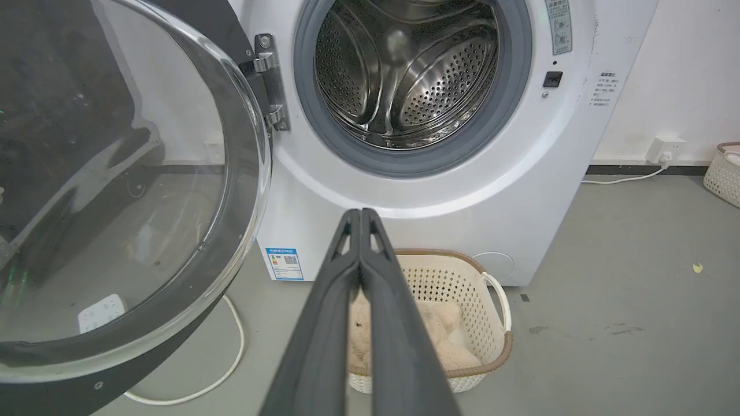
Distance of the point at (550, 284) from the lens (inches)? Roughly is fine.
Approximately 27 inches.
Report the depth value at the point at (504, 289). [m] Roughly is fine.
Approximately 0.68 metres.
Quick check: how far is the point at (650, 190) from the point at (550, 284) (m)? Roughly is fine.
Approximately 0.66 metres.
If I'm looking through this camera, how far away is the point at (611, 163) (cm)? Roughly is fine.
Approximately 100 centimetres.
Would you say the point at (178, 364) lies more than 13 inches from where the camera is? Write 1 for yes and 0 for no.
1
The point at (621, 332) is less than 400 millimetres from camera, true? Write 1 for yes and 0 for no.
0
